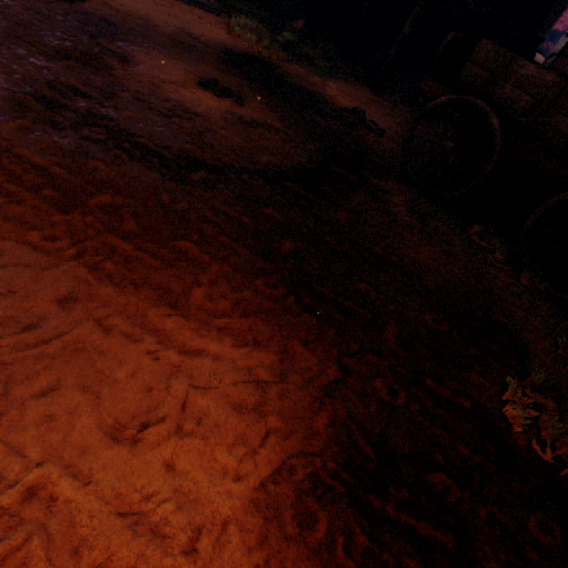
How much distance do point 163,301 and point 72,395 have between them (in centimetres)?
73

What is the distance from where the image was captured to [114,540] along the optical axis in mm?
1442

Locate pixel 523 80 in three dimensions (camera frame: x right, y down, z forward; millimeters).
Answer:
(2450, -2119, 4436)

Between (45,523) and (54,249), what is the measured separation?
1.41 metres

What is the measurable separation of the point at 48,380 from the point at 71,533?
24.4 inches

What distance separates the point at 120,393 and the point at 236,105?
13.3 feet

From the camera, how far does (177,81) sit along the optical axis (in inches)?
185

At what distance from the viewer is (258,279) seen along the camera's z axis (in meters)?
2.81

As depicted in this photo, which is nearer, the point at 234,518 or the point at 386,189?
the point at 234,518

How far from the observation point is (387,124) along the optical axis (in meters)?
6.94

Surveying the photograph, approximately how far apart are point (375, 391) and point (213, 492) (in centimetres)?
118

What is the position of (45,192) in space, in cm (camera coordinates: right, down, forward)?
(-153, -58, 249)

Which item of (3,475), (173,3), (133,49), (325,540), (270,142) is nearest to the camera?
(3,475)

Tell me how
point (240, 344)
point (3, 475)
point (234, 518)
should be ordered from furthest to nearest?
point (240, 344)
point (234, 518)
point (3, 475)

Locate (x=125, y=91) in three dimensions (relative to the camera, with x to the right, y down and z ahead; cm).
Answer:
(-162, -197, 398)

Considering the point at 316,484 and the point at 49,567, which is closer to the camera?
the point at 49,567

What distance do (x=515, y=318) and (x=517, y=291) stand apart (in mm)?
536

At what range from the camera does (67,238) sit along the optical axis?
2.34m

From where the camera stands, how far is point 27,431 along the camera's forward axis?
1.56 metres

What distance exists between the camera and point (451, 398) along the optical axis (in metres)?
2.78

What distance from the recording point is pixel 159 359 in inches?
80.4

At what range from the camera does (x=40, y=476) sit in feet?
4.82

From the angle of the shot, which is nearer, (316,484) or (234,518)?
(234,518)
